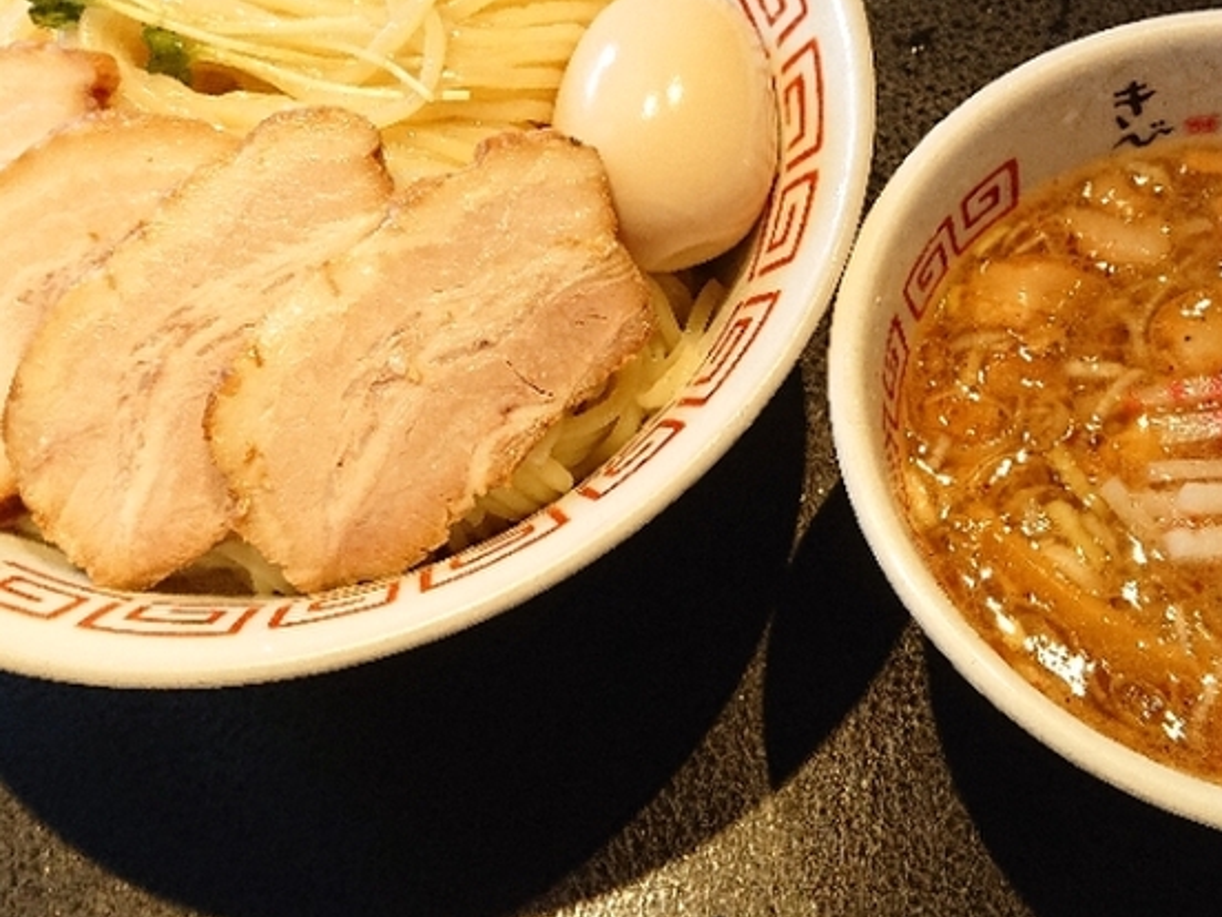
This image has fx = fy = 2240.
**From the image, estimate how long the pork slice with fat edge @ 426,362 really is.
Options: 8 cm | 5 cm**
8 cm

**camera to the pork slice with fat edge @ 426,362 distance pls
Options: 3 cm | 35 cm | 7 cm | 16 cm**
35 cm

